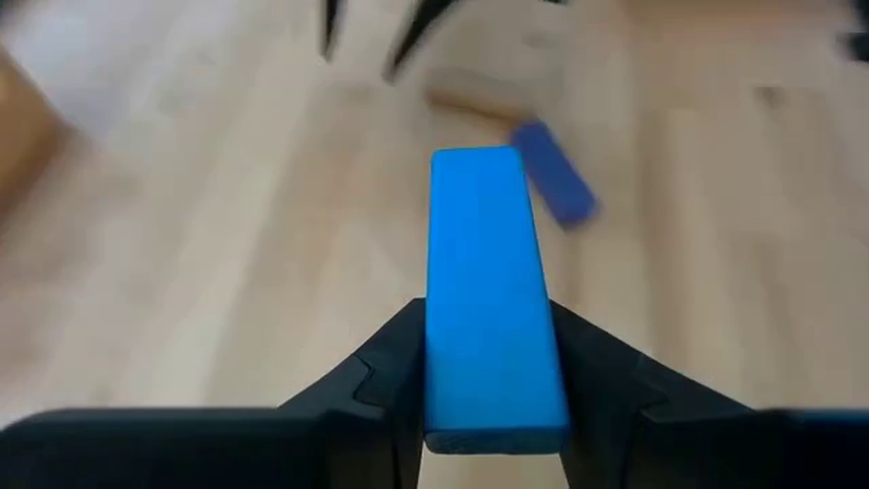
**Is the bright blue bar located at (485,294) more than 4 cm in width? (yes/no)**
No.

